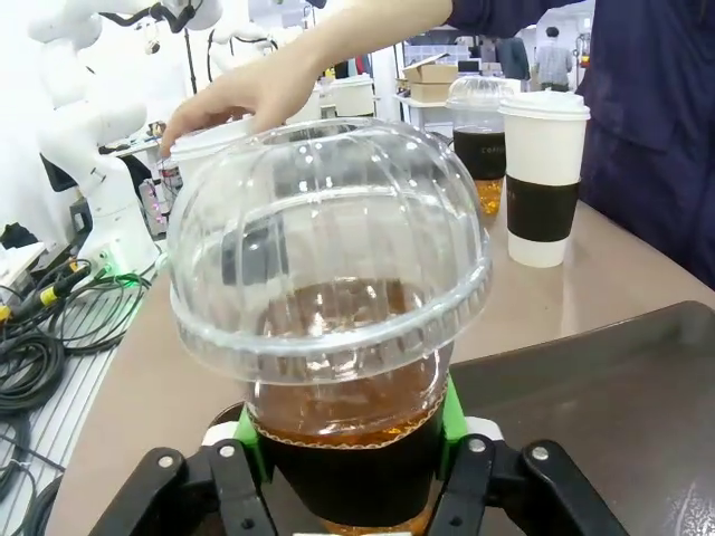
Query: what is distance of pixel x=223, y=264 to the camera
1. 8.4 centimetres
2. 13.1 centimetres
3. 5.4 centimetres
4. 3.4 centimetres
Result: 1.
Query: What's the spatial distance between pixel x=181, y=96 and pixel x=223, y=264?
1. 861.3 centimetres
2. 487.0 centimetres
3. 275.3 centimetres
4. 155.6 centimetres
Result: 3.
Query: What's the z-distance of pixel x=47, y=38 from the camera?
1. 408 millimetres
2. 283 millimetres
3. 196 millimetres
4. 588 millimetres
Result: 4.
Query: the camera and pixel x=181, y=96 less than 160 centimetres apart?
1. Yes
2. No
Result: 2.
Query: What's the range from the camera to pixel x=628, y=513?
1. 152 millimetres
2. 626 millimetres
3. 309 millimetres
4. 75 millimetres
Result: 1.
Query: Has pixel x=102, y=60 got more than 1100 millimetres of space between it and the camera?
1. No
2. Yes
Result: 2.
